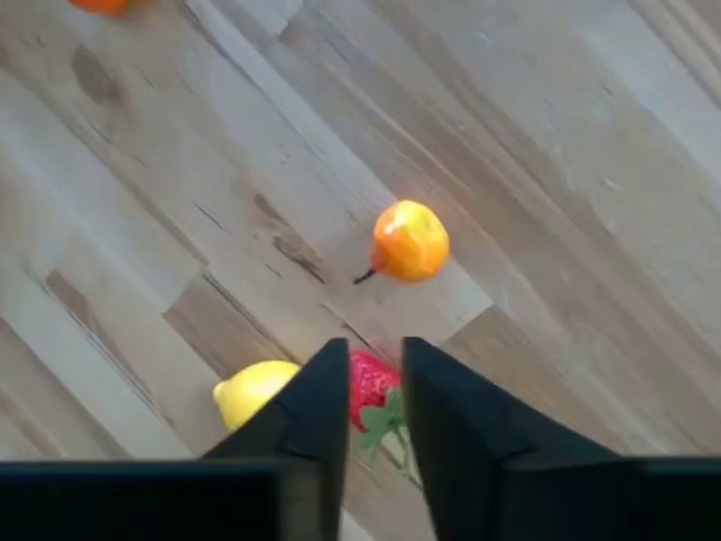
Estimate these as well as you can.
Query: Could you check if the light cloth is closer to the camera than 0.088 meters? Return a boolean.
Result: Not in this picture
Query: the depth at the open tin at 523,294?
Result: Can't see any open tin
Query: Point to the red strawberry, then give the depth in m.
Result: 370,382, 0.207 meters
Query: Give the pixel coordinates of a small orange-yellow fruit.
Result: 412,242
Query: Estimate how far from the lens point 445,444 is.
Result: 0.080 meters
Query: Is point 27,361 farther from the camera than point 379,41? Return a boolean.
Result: True
